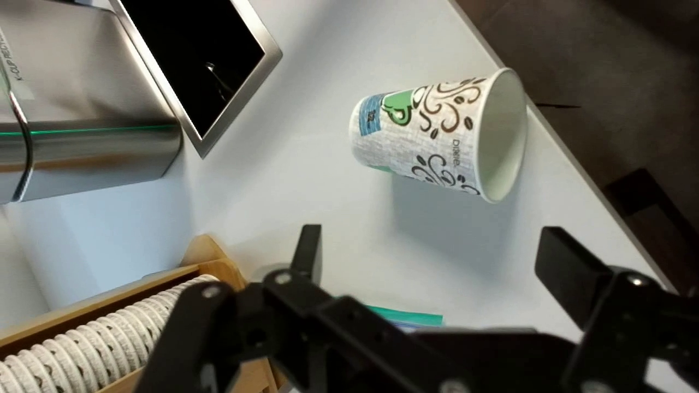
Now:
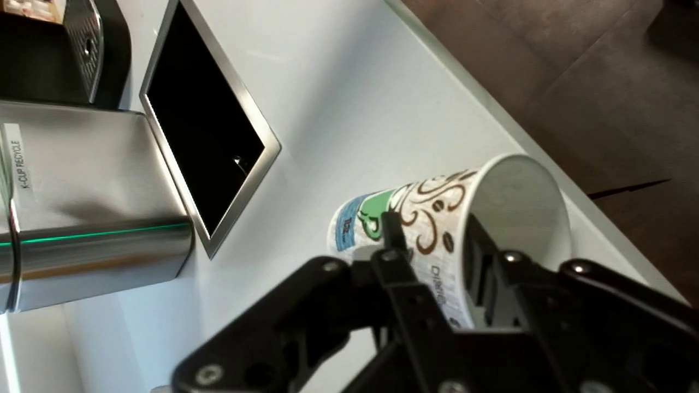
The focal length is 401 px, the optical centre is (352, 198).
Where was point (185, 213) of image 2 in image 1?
[172, 114]
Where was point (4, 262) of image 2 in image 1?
[13, 151]
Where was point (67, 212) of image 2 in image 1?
[65, 106]
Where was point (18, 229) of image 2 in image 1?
[25, 120]
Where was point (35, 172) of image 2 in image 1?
[22, 64]
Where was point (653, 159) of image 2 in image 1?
[569, 90]
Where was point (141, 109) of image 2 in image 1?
[108, 6]
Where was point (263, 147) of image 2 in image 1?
[263, 53]
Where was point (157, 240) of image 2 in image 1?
[149, 139]
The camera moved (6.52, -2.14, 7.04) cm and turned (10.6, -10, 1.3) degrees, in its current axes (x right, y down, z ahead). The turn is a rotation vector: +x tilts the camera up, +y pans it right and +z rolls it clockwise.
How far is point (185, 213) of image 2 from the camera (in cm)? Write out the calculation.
Match in image 1: (172, 114)
Lens distortion: small
With the camera's turn undone = (172, 114) rotated by (-10.6, 10, -1.3) degrees = (253, 195)
Shift in x = 253 - 185 = 68 px
Pixels from centre = 253 - 352 = -99 px
Depth = (focal length × move right - pixels from centre × move ahead) / shift = (401 × 6.52 - (-99) × 7.04) / 68 = (2614.52 - (-696.96)) / 68 = 3311.48 / 68 = 48.7 cm
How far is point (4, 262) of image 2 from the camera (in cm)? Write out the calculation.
Match in image 1: (13, 151)
Lens distortion: small
With the camera's turn undone = (13, 151) rotated by (-10.6, 10, -1.3) degrees = (119, 233)
Shift in x = 119 - 4 = 115 px
Pixels from centre = 119 - 352 = -233 px
Depth = (focal length × move right - pixels from centre × move ahead) / shift = (401 × 6.52 - (-233) × 7.04) / 115 = (2614.52 - (-1640.32)) / 115 = 4254.84 / 115 = 37.0 cm
